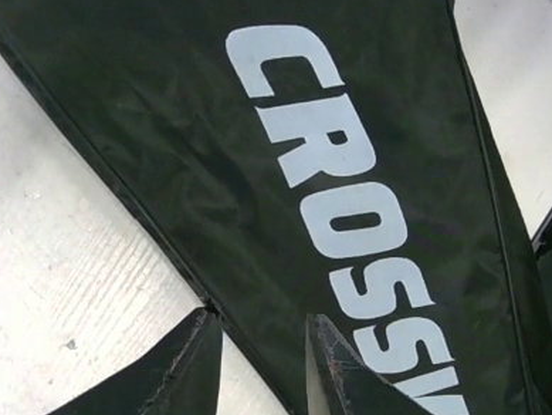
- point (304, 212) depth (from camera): 31 centimeters
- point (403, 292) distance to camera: 35 centimeters
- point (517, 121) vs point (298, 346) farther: point (517, 121)
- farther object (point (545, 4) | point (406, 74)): point (545, 4)
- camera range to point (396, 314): 35 centimeters
